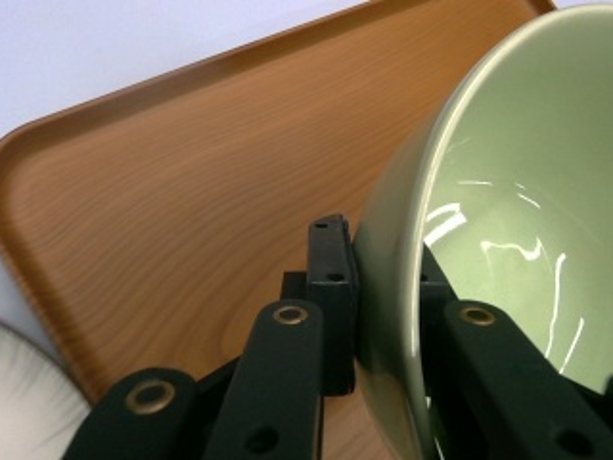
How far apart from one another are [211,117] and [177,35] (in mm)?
50

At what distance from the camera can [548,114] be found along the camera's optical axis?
0.136 metres

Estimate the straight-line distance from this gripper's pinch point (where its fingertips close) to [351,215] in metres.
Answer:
0.105

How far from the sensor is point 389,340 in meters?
0.075

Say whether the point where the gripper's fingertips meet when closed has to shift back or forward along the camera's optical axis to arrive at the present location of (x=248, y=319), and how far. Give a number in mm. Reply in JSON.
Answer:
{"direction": "forward", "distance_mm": 73}

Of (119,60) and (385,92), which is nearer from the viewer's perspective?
(119,60)

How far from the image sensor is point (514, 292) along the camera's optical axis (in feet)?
0.529

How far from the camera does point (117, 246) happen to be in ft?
0.585

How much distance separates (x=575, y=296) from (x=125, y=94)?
0.211 metres

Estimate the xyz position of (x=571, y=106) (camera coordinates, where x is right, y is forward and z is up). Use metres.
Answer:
(0.086, 0.131, 0.040)

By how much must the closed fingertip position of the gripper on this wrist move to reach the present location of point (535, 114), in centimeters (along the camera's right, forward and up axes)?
(6.4, 2.3, 4.6)

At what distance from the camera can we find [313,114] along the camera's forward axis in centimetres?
22.7

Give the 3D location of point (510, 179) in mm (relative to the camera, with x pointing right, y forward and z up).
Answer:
(80, 161, 20)

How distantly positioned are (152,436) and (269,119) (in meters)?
0.186

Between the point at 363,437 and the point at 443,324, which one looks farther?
the point at 363,437

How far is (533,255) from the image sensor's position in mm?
164

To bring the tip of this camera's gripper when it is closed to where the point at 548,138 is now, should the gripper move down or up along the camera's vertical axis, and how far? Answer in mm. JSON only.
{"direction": "up", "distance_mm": 41}

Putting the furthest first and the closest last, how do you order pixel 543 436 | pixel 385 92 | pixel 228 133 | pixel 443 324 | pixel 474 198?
pixel 385 92
pixel 228 133
pixel 474 198
pixel 443 324
pixel 543 436

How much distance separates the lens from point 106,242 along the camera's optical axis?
0.177 m

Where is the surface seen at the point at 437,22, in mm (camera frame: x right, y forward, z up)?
(90, 280, 142)

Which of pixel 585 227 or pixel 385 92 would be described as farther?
pixel 385 92

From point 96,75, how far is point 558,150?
0.203 m

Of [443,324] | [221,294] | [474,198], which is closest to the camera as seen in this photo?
[443,324]

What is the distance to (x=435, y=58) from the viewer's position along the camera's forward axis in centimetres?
26.9

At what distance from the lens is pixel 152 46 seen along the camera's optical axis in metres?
0.211

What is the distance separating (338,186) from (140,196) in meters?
0.096

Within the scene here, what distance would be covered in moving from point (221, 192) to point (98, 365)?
0.291 ft
